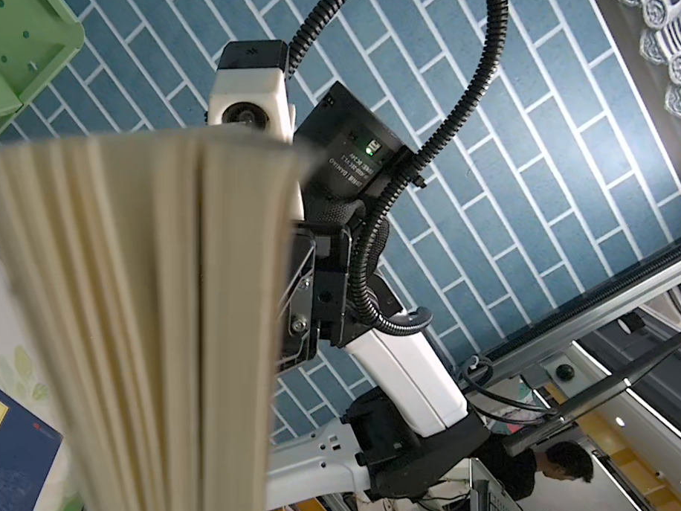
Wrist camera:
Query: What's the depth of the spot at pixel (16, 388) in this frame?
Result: about 21.8 in
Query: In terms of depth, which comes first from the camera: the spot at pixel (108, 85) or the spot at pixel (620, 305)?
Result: the spot at pixel (108, 85)
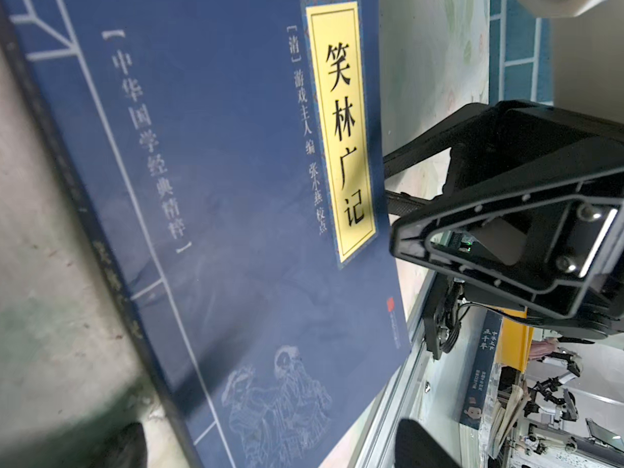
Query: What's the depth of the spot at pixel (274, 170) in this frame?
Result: about 4.2 in
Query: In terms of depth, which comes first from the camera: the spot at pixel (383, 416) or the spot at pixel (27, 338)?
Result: the spot at pixel (27, 338)
